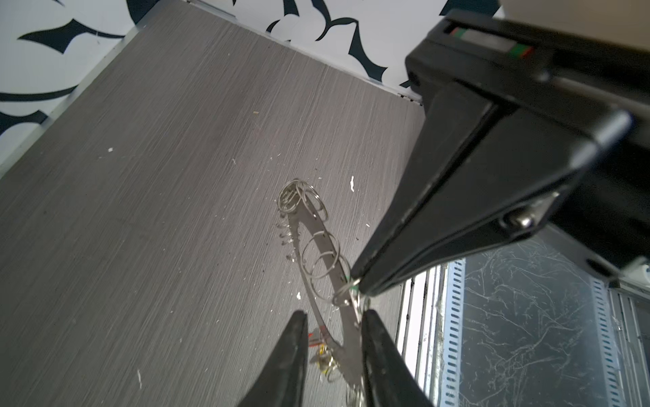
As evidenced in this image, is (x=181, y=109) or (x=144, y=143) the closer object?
(x=144, y=143)

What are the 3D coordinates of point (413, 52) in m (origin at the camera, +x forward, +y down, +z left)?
(0.095, -0.055, -0.033)

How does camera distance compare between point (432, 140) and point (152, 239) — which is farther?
point (152, 239)

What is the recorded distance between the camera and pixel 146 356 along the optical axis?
332mm

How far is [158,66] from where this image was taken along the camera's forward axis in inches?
19.35

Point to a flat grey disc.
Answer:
(318,243)

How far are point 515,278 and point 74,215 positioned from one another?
0.852m

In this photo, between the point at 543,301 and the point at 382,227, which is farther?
the point at 543,301

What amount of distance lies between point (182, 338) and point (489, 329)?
0.556 metres

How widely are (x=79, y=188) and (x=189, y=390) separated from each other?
0.358 metres

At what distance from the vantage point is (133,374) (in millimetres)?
324

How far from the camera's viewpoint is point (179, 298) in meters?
0.364

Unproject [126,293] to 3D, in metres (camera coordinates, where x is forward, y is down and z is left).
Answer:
(0.352, 0.144, 0.321)

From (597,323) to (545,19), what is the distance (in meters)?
0.761

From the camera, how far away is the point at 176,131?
45.3cm

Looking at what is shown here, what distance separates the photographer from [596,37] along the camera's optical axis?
65 millimetres

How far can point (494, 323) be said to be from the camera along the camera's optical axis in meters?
0.461

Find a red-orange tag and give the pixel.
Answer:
(314, 336)

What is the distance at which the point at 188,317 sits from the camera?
35.9 cm
